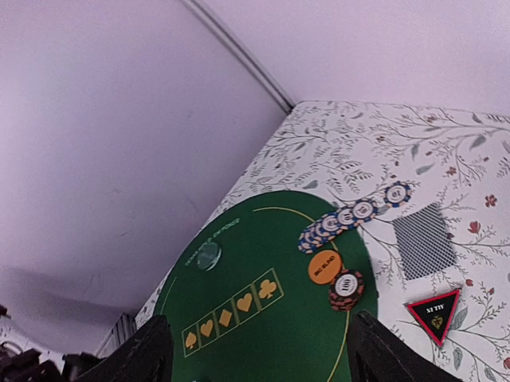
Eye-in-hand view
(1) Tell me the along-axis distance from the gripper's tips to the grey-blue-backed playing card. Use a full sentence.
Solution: Along the gripper's pointing direction, the grey-blue-backed playing card lies ahead of the fingertips by 14.7 cm.
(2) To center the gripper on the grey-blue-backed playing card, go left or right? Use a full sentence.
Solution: To line up with the grey-blue-backed playing card, the gripper must shift right.
